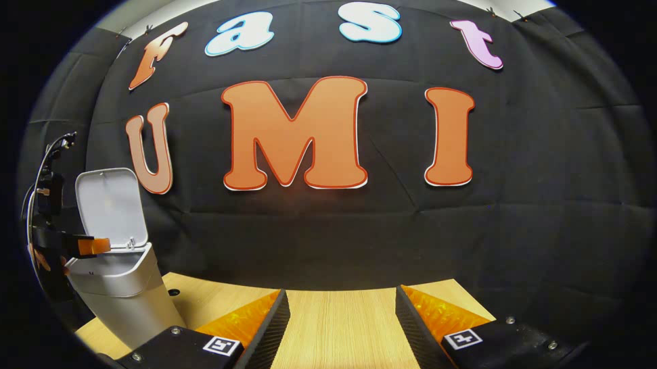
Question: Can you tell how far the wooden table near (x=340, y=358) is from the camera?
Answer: 31.3 cm

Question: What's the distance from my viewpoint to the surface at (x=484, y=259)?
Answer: 56.3 cm

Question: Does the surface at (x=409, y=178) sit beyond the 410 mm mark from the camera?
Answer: yes

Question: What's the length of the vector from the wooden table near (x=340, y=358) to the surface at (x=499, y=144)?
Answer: 76.3 cm

